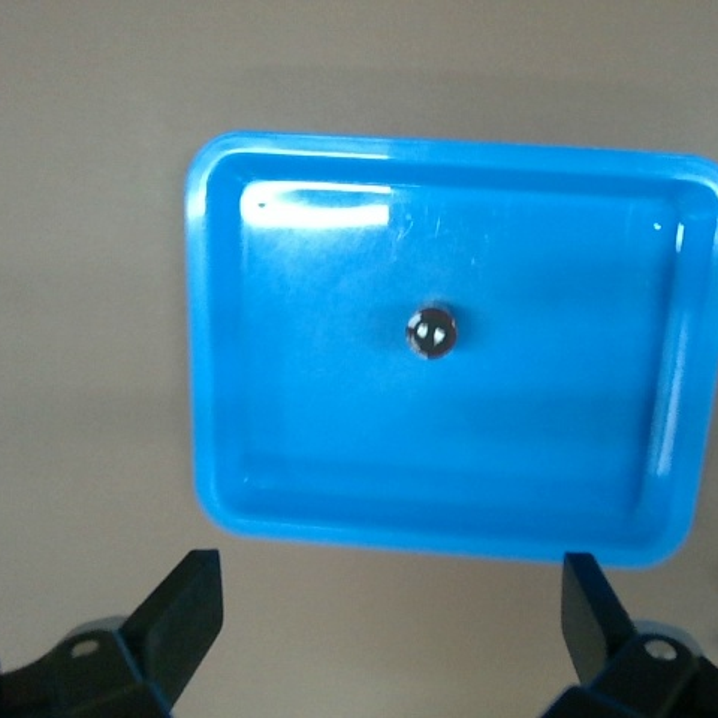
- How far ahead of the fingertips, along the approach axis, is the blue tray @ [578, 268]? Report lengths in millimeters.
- Approximately 224 mm.
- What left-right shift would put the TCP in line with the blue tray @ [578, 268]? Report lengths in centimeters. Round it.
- That's 11 cm to the right.
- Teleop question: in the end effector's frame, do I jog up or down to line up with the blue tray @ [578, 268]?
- It's up.
